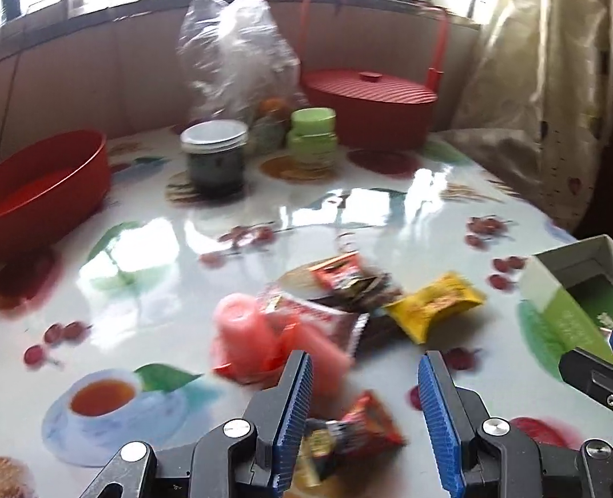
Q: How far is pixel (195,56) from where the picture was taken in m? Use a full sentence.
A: In camera coordinates, pixel (195,56) has a depth of 0.409 m.
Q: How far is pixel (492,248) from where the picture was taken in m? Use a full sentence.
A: In camera coordinates, pixel (492,248) has a depth of 0.309 m.
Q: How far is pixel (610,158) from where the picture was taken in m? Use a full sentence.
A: In camera coordinates, pixel (610,158) has a depth of 0.682 m.
